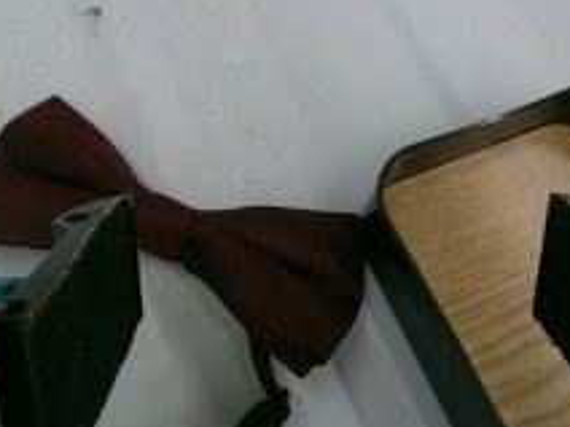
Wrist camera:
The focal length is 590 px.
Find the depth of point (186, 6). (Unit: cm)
22.1 cm
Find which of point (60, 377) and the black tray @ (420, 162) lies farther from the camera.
the black tray @ (420, 162)
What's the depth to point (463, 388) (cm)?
15.6 cm
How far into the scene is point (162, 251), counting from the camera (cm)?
17.1 cm
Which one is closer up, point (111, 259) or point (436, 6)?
point (111, 259)
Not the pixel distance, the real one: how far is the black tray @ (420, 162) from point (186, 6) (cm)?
10.8 cm
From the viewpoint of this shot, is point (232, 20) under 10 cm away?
no
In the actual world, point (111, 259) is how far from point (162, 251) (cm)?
7.9 cm
